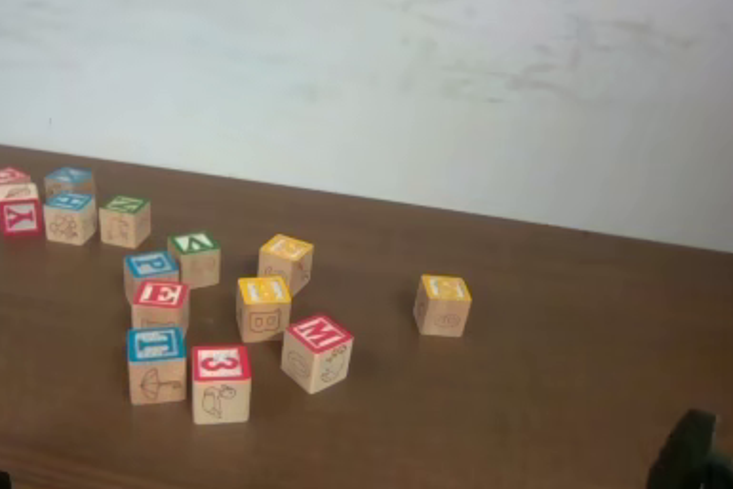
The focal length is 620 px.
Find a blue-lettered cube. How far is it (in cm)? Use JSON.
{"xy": [69, 214], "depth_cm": 48.0}
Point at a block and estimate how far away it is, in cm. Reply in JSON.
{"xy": [221, 375], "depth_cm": 32.8}
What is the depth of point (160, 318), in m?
0.38
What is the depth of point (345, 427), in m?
0.35
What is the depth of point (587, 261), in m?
0.55
